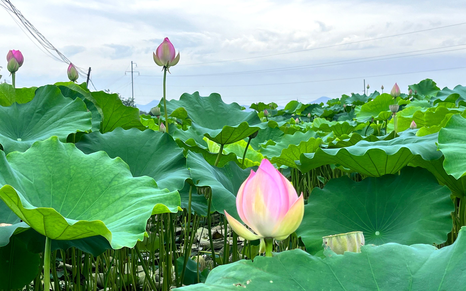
Measure the width of the lotus bud on tall stem at (166,62) from the image. I need it in centimeters. Answer in a sentence. The lotus bud on tall stem at (166,62) is approximately 7 cm in width.
Test: the large pink lotus flower at (267,205) width greater than 20 cm? Write 1 for yes and 0 for no. 0
Which is the closer of the two, the green flower stem at (186,240) or the large green lotus leaf at (380,210)? Answer in a sentence. Of the two, the green flower stem at (186,240) and the large green lotus leaf at (380,210), the one nearest the camera is the large green lotus leaf.
